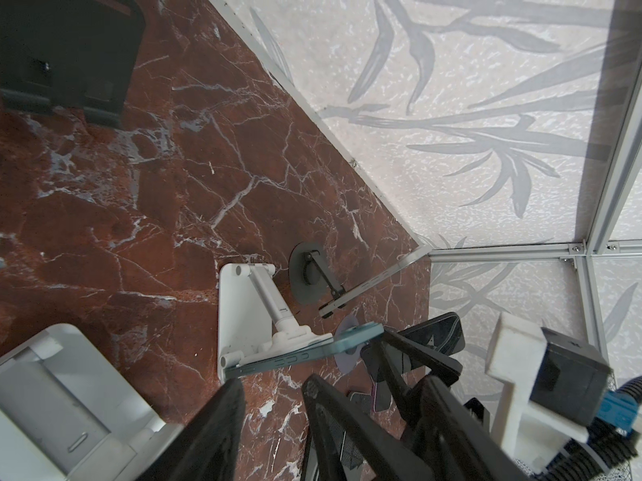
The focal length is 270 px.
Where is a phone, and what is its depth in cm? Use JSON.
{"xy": [303, 354], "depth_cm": 19.3}
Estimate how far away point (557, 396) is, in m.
0.129
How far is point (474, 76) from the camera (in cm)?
36.0
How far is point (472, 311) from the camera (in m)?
0.782
